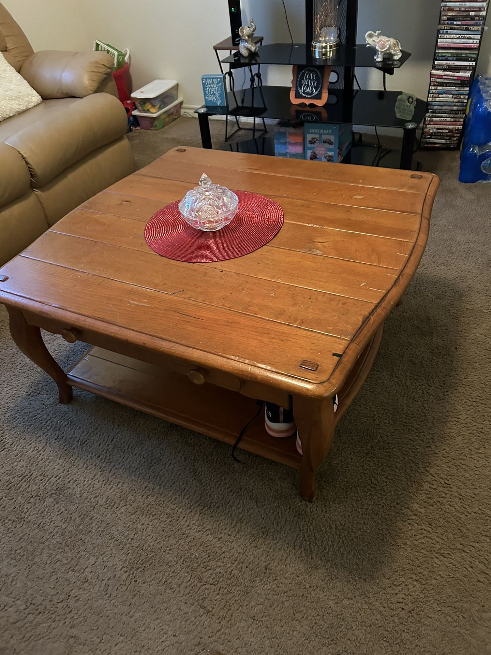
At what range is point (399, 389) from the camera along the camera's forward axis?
1419mm

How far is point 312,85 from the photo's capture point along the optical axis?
2.32 metres

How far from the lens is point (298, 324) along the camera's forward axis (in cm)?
100

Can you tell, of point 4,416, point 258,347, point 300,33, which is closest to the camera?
point 258,347

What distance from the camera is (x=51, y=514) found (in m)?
1.23

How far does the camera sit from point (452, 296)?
1.69 metres

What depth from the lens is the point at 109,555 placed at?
1.13m

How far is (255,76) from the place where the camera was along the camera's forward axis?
2.77 metres

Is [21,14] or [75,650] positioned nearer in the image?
[75,650]

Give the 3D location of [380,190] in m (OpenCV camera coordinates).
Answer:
(0.39, -0.40, 1.40)

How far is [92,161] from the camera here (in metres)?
2.34

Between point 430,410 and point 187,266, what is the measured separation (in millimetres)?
782

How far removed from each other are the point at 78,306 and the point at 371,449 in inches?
32.7

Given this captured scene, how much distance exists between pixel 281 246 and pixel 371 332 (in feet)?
1.23

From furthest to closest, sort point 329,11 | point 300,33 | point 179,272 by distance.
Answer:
point 300,33, point 329,11, point 179,272

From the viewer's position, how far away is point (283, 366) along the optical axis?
916 mm

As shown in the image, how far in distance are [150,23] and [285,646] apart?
3.33 m

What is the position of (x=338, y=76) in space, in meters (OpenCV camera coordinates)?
(0.47, -1.27, 2.45)

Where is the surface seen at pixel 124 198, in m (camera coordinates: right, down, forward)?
(-0.38, -0.41, 1.52)

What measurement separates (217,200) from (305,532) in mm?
878

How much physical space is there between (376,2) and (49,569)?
271 cm

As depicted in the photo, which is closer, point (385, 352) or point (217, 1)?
point (385, 352)

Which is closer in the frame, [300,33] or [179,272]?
[179,272]
